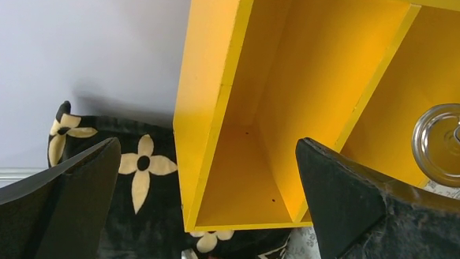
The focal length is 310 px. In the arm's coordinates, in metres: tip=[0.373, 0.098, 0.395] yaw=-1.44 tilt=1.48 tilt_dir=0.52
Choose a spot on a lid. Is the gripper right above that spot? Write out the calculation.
Lid: pixel (436, 134)
Spot straight below the gripper: right of the image
Gap right in the image ~ -0.115 m
Gap up in the image ~ 0.042 m
Image right, in the arm's axes = (cos(yaw), sin(yaw)) = (cos(-1.44), sin(-1.44)) = (0.130, -0.991)
Image up, in the arm's axes = (-sin(yaw), cos(yaw)) = (0.991, 0.130)
Move = gap right * image right + gap up * image up = -0.115 * (0.130, -0.991) + 0.042 * (0.991, 0.130) = (0.027, 0.119) m
Goal = tip + move = (0.373, 0.098) + (0.027, 0.119) = (0.400, 0.217) m
Distance to move = sqrt(0.027**2 + 0.119**2) = 0.122 m
Lined up (within 0.02 m)? 0.122 >= 0.02, so no
